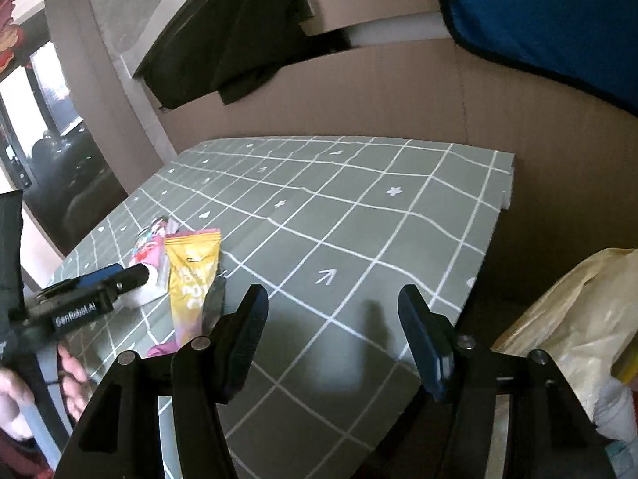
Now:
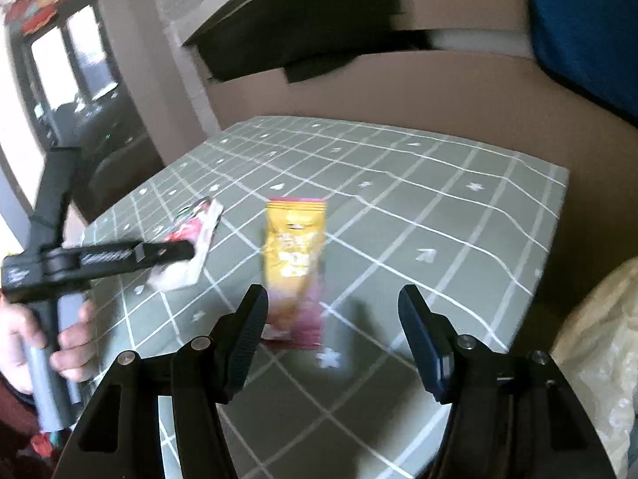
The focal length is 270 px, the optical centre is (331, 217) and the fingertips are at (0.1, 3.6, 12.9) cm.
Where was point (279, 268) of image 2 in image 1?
[185, 300]
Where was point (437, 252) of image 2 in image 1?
[339, 272]
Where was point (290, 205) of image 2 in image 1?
[190, 239]
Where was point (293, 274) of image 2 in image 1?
[195, 306]
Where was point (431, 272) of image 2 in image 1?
[329, 297]
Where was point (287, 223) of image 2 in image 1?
[186, 257]
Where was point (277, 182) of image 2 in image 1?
[205, 210]
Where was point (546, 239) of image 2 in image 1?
[483, 239]
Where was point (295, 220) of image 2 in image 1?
[194, 253]
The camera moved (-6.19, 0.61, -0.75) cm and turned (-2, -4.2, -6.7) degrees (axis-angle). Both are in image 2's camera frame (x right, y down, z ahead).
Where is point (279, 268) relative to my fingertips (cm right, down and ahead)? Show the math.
Match in image 1: (185, 300)
Lens distortion: too large to triangulate
Depth by eye ~ 17.0 cm
Right of the camera ~ -3.4 cm
Down from the camera ~ 3.3 cm
Offset = (right, down, depth) - fingertips = (-3.4, 3.3, 17.0) - (0.1, 3.6, 12.9) = (-3.5, -0.3, 4.1) cm
Between the fingers? no
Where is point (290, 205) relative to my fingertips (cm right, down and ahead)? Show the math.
Match in image 1: (190, 239)
Lens distortion: too large to triangulate
Depth by eye ~ 18.9 cm
Right of the camera = (x - centre x) * depth / focal length = (290 - 331) * 18.9 / 270 = -2.9 cm
Down from the camera = (y - centre y) * depth / focal length = (205 - 217) * 18.9 / 270 = -0.8 cm
Offset = (right, down, depth) - fingertips = (-2.9, -0.8, 18.9) - (0.1, 3.6, 12.9) = (-3.0, -4.4, 6.0) cm
Between the fingers? no
